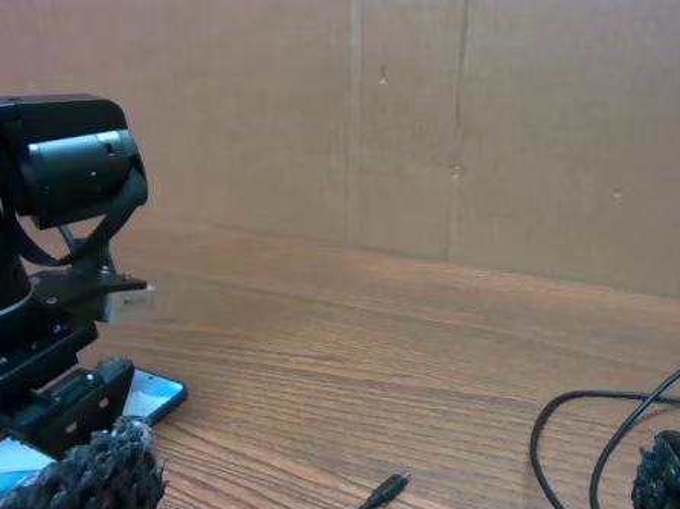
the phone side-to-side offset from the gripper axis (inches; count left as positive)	9.9
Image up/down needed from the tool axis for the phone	down
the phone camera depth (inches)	12.0
